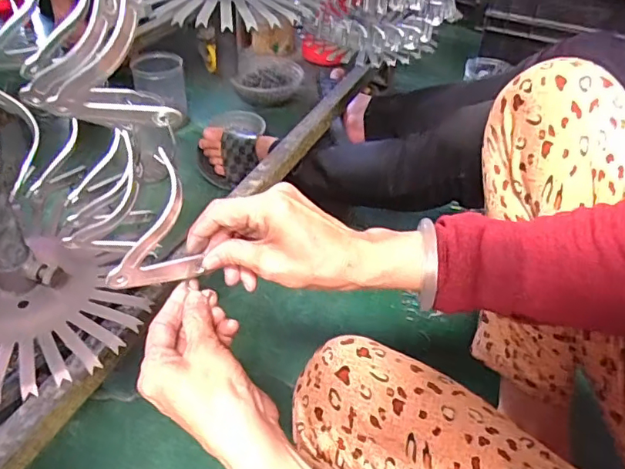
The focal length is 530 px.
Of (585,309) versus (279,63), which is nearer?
(585,309)

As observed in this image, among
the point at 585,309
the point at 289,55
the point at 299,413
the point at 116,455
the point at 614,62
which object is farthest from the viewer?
the point at 289,55

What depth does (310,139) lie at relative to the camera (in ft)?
2.751

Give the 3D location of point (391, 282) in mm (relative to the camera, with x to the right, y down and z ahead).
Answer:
(53, 32, 357)

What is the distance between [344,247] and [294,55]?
1008 millimetres

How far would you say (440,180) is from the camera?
64.4 cm

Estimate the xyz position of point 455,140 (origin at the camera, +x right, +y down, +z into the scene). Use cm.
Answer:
(16.5, -11.0, 61.4)

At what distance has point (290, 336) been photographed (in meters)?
0.717

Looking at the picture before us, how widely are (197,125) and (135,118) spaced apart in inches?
32.94

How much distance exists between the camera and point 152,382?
335 mm

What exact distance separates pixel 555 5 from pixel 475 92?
0.835 feet

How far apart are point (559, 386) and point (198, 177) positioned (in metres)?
0.709

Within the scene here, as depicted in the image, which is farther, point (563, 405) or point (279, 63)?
point (279, 63)

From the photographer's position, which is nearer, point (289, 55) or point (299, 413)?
point (299, 413)

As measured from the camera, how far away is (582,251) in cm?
32.8

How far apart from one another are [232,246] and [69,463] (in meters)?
0.410

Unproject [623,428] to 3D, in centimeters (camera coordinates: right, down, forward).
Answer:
(26.9, 16.8, 45.8)

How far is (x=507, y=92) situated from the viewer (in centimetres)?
47.9

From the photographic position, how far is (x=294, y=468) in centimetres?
30.4

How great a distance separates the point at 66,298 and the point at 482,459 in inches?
13.23

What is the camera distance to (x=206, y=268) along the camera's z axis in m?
0.379

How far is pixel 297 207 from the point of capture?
0.348m

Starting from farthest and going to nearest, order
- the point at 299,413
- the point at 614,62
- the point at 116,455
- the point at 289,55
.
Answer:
the point at 289,55 > the point at 614,62 > the point at 116,455 > the point at 299,413
